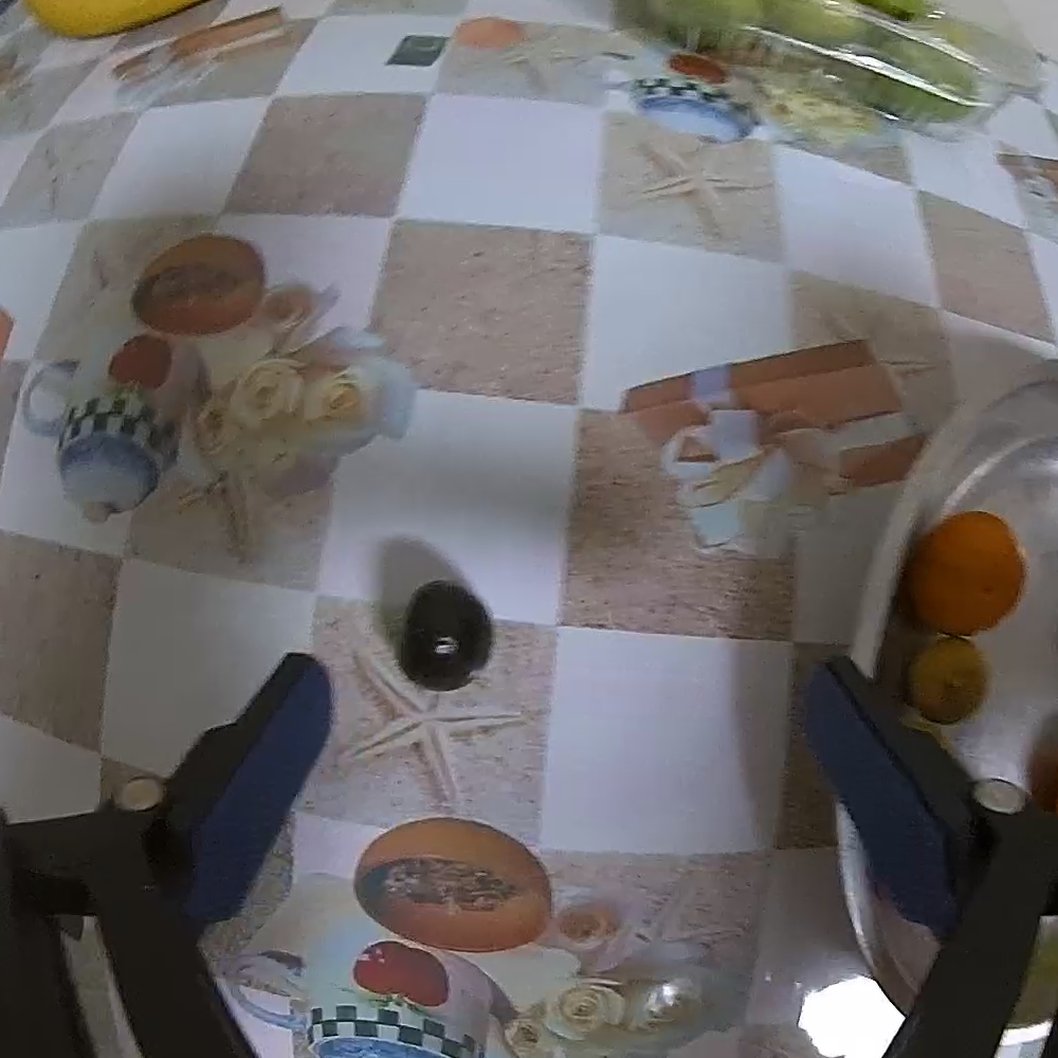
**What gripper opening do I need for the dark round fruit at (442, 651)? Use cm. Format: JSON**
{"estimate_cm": 2.1}

